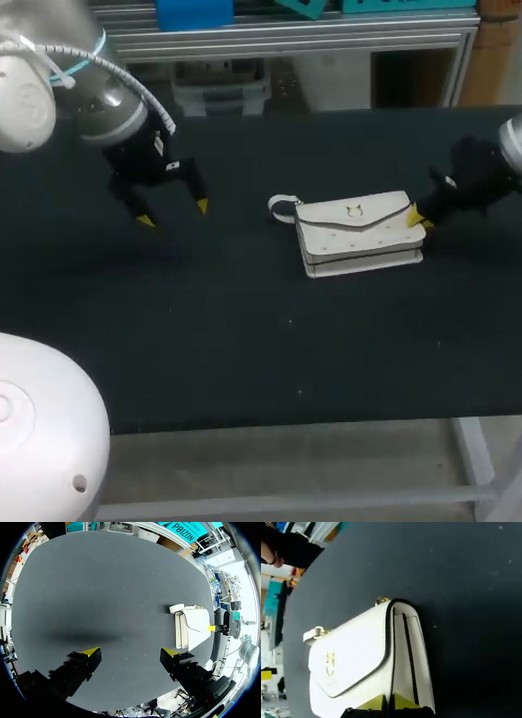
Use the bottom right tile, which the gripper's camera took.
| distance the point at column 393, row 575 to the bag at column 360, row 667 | 130 mm |
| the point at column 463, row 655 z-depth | 122 mm |
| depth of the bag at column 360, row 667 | 127 mm |
